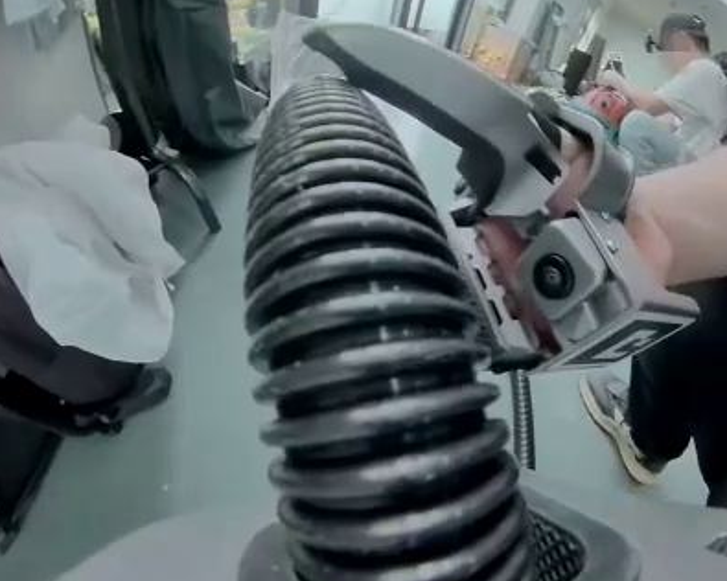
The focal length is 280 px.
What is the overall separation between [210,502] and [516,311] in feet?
1.707

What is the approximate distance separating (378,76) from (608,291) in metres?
0.101

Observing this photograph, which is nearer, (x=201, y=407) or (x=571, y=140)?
(x=571, y=140)

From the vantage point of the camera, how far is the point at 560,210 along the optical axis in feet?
0.310

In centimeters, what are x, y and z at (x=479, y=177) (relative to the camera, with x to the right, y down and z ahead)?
(4.5, -4.7, 10.4)

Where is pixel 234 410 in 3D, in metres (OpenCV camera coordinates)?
(-0.232, 0.201, 0.456)

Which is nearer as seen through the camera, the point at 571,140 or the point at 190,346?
the point at 571,140

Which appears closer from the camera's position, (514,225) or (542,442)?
(514,225)

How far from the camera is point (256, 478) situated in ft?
1.278

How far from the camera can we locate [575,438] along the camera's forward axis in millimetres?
406

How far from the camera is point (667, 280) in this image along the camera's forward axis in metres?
0.093

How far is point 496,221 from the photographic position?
5.12 inches

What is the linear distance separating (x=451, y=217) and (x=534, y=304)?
6.9cm

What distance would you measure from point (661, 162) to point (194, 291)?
62.14 inches

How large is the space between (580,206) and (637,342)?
0.215 ft

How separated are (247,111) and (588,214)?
989mm

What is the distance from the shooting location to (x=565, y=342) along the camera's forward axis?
0.287 feet

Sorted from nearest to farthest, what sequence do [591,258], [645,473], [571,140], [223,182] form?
[591,258] < [571,140] < [645,473] < [223,182]

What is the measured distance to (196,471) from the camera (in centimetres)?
39.0

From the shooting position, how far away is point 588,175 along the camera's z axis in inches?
3.29

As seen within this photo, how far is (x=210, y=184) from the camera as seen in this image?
83.8cm

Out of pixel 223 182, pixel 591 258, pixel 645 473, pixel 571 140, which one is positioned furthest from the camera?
pixel 223 182

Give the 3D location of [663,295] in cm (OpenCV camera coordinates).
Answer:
(10.3, -0.3, 6.3)
